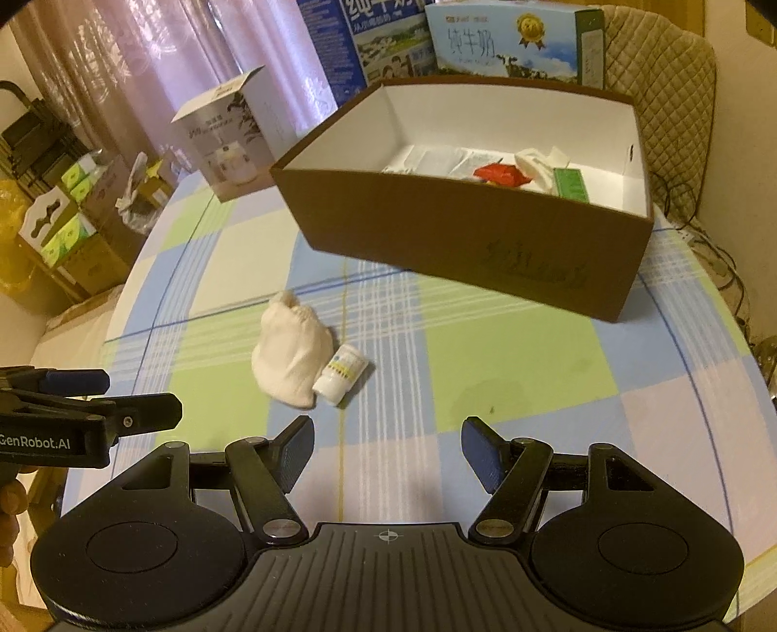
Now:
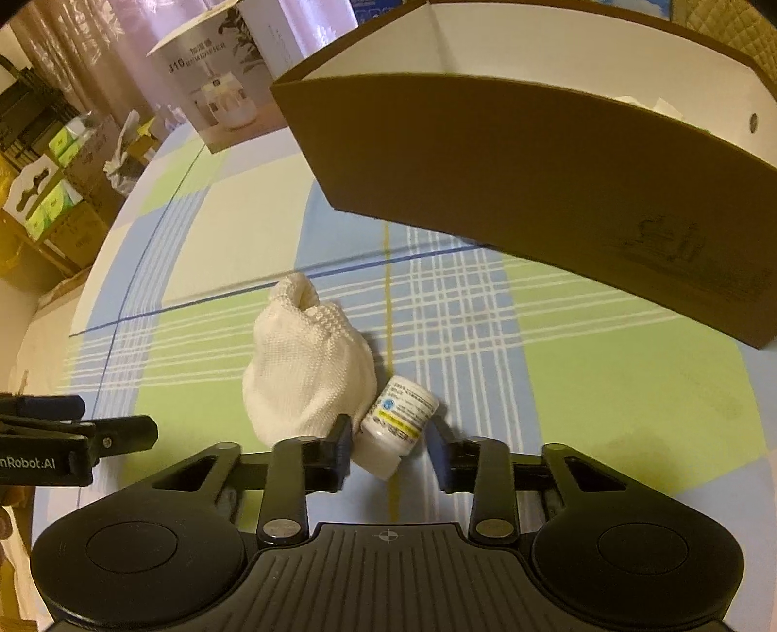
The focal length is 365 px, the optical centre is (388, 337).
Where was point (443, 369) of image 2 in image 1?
[374, 344]
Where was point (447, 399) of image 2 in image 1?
[376, 361]
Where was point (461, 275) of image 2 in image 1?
[390, 289]
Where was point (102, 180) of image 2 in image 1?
[114, 215]
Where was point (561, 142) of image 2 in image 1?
[430, 203]
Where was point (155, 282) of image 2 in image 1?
[182, 300]
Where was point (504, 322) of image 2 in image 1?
[413, 315]
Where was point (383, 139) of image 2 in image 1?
[338, 205]
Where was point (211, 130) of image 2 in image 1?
[221, 184]
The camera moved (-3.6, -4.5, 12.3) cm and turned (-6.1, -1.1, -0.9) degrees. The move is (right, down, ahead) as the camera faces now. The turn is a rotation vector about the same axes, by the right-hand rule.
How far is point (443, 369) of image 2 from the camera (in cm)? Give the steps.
Match in image 1: (374, 344)
Lens distortion: small
Corrected for the turn = (374, 344) rotated by (6.1, 1.1, 0.9) degrees = (381, 305)
Parallax in y = 305 - 369 = -64 px
Pixels from centre = 305 - 337 = -32 px
Depth = (focal length · move down - pixels from centre · move ahead) / parallax = (365 · (-4.5) - (-32) · 12.3) / (-64) = (-1642.5 - (-393.6)) / (-64) = -1248.9 / (-64) = 19.5 cm
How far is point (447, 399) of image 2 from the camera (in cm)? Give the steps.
Match in image 1: (376, 361)
Lens distortion: small
Corrected for the turn = (376, 361) rotated by (6.1, 1.1, 0.9) degrees = (383, 322)
Parallax in y = 322 - 399 = -77 px
Pixels from centre = 322 - 337 = -15 px
Depth = (focal length · move down - pixels from centre · move ahead) / parallax = (365 · (-4.5) - (-15) · 12.3) / (-77) = (-1642.5 - (-184.5)) / (-77) = -1458 / (-77) = 18.9 cm
